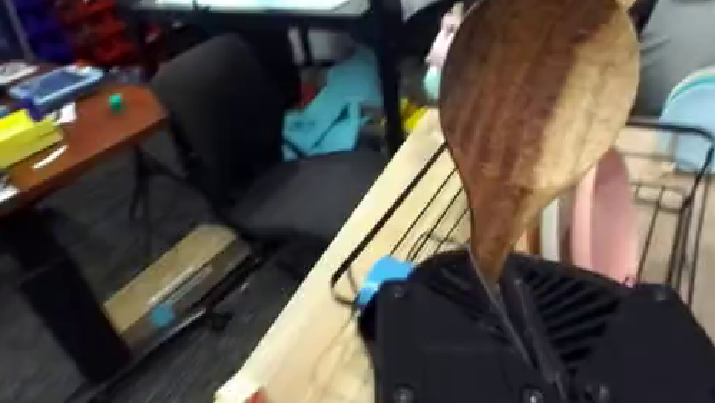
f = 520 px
Does the gap between the lens and the spot at (215, 350) exceed 4.2 m?
No
Is the spot at (199, 360) at a shallower depth than the spot at (158, 53)?
Yes
Using depth, how far is the spot at (366, 211) from the spot at (168, 393)? Use meters.
1.2 m
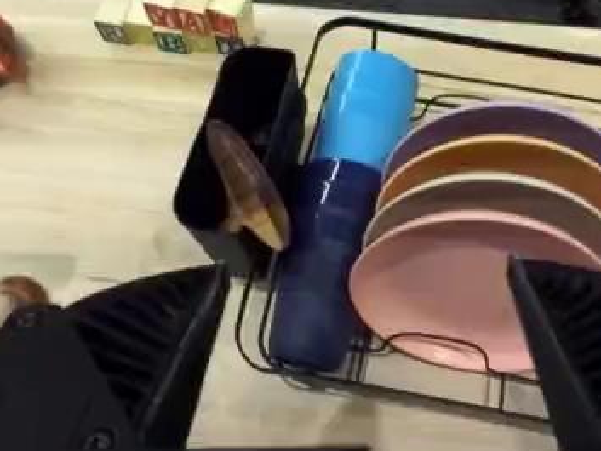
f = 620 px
Does the gap between the lens and the spot at (518, 234) exceed 0.7 m?
No
Is the spot at (406, 256) at a shallower depth than the spot at (29, 137)?
Yes
Using depth, how far is the spot at (29, 137) from the spot at (574, 172)? Use meters.
0.5 m
